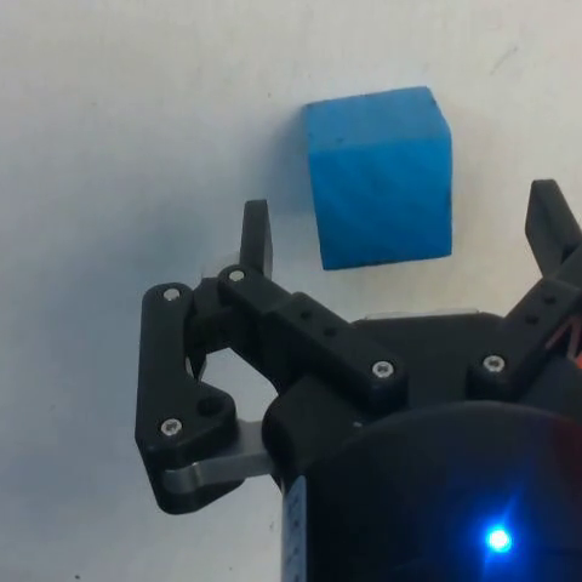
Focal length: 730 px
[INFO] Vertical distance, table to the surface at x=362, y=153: 5.1 cm
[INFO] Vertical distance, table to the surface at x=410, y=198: 5.2 cm
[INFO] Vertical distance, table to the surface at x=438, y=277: 0.0 cm
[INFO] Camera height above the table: 29.1 cm
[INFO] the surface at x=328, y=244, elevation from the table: 5.0 cm
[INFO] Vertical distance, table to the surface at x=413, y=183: 5.2 cm
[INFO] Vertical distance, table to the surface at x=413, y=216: 5.2 cm
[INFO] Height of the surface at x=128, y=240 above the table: 0.0 cm
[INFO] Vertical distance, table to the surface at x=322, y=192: 5.1 cm
